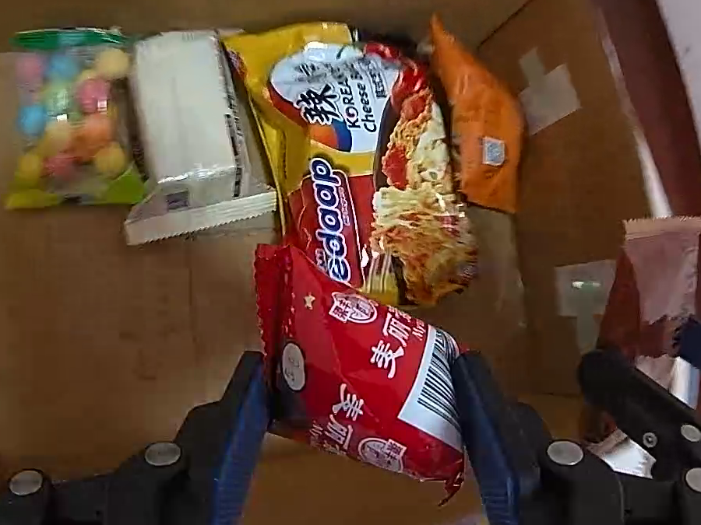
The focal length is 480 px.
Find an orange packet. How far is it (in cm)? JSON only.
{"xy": [487, 124], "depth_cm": 23.5}
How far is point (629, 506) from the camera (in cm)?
6.1
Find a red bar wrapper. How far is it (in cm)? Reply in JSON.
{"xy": [357, 373], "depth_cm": 9.5}
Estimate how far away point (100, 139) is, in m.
0.196
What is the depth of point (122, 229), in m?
0.212
